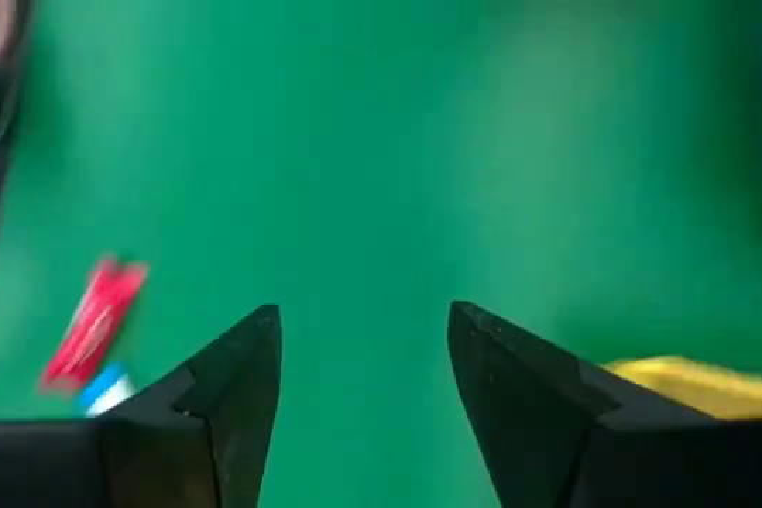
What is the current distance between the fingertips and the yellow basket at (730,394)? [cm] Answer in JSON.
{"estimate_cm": 18.4}
